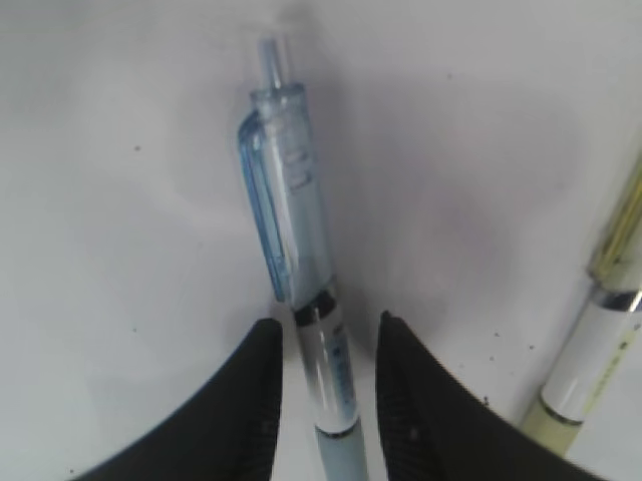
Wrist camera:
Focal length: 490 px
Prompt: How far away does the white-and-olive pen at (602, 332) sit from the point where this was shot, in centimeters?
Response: Maybe 11.6 cm.

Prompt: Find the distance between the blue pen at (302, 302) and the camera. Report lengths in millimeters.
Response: Its depth is about 111 mm.

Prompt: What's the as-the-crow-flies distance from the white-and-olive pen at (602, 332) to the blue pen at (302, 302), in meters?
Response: Around 0.070 m.

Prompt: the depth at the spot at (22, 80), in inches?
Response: Estimated at 3.9 in.

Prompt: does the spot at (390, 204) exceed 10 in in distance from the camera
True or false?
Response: False.

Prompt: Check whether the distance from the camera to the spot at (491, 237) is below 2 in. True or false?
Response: False.

